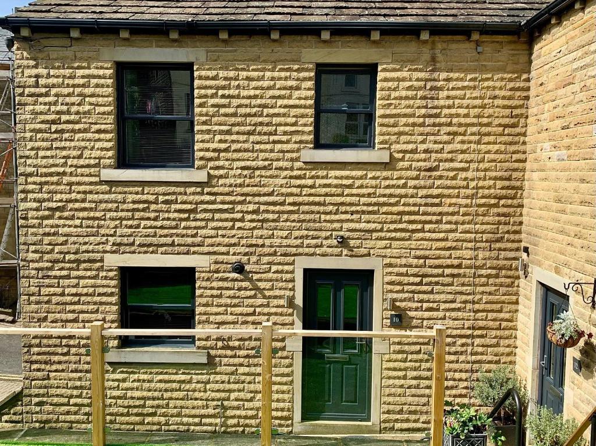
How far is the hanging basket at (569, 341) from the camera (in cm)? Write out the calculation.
Edges: (546, 332), (583, 337)
True span ≈ 39.2 cm
Apparent span = √((583 - 546)² + (337 - 332)²) = 37 px
Focal length ≈ 520 px
Depth = focal length · true span / apparent span = 520 · 39.2 / 37 = 550.9 cm
